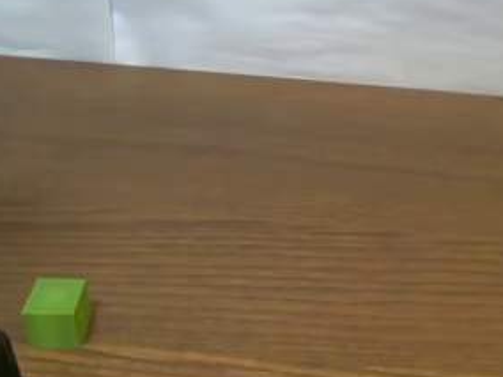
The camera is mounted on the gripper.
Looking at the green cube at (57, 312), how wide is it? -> Maybe 34 millimetres.
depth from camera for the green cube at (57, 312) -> Depth: 299 millimetres.
